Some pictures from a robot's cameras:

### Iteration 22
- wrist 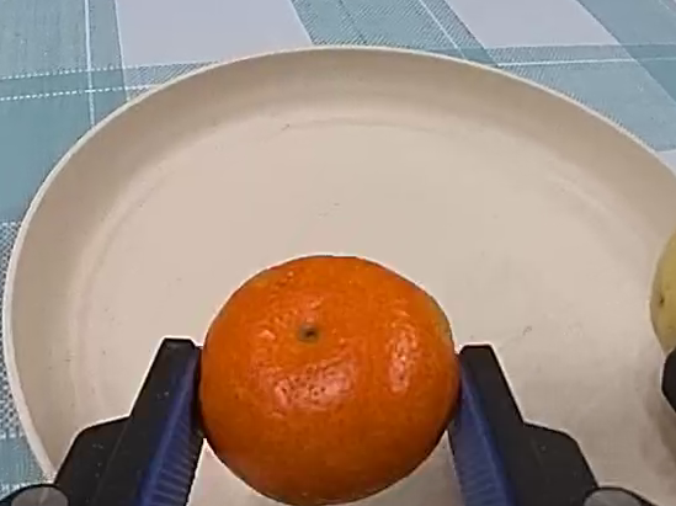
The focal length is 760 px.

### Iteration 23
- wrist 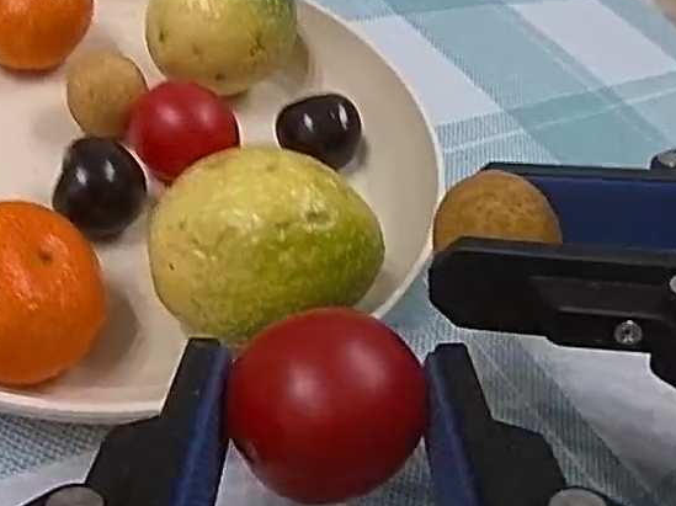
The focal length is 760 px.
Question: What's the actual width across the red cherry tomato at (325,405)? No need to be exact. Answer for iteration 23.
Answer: 3 cm

